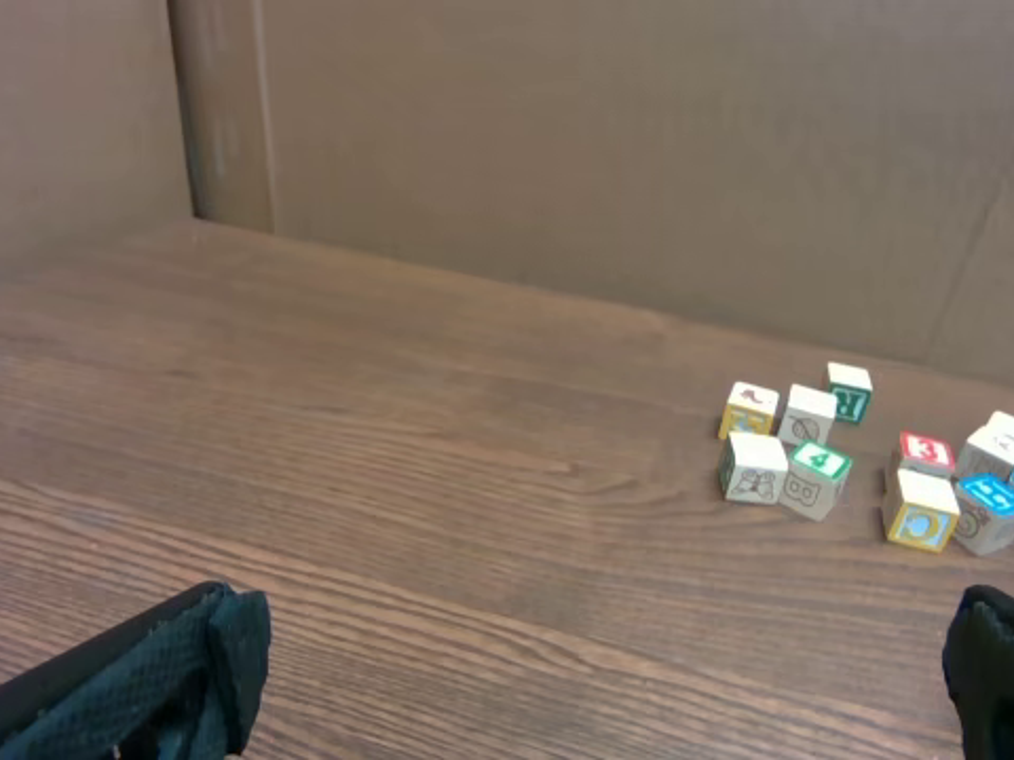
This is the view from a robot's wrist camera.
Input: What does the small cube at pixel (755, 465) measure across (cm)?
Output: Around 3.6 centimeters, I'd say.
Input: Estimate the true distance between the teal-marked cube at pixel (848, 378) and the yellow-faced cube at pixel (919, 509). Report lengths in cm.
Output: Roughly 13.7 centimeters in a straight line.
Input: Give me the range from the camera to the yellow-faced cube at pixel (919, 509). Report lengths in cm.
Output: About 37.2 centimeters.
